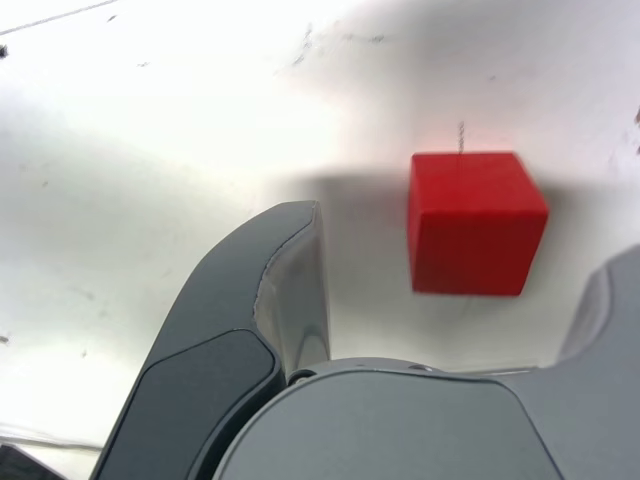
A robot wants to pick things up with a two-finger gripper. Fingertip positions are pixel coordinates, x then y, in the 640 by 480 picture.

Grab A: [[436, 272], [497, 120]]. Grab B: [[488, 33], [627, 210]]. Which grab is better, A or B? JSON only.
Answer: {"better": "A", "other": "slips"}

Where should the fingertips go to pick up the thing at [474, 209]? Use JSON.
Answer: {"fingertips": [[357, 192], [571, 200]]}

